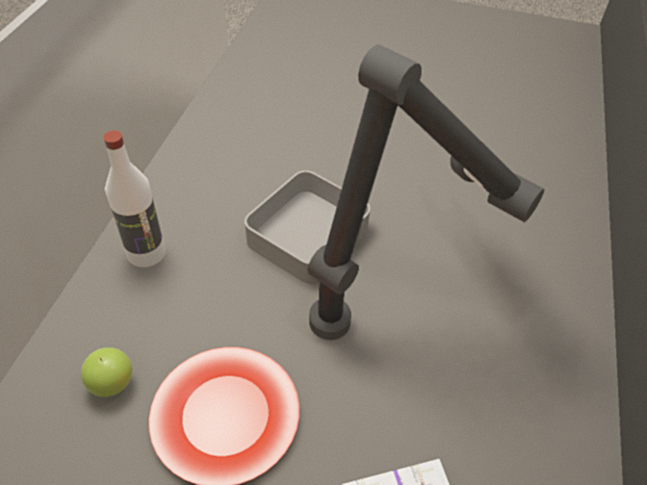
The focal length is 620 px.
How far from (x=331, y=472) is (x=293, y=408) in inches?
4.78

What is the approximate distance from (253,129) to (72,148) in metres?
0.432

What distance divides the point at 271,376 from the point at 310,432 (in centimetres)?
11.8

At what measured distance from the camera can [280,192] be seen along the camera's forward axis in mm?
1318

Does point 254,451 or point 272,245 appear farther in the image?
point 272,245

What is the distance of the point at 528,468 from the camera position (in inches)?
39.27

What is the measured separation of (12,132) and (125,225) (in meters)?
0.358

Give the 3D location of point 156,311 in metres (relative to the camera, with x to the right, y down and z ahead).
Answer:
(-0.313, 0.129, 1.174)

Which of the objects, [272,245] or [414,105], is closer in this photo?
[414,105]

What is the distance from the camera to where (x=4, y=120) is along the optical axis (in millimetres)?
1250

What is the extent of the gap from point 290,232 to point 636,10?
40.56 inches

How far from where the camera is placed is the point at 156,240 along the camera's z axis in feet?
3.968

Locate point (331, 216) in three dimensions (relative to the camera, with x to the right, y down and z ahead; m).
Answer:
(0.018, -0.055, 1.341)

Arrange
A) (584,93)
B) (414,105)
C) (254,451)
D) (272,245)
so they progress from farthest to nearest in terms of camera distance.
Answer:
(584,93) → (272,245) → (254,451) → (414,105)

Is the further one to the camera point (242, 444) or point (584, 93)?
point (584, 93)

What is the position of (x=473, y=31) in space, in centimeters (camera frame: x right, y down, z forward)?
(44.9, -63.3, 185.8)

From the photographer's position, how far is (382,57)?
0.821 meters

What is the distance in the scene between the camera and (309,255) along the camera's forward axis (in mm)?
1269

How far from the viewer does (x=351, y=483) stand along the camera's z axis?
95.5cm

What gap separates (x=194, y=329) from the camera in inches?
45.29

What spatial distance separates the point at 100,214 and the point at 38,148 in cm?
34.5

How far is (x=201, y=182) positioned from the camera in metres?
1.402

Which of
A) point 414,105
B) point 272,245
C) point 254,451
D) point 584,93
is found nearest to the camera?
point 414,105
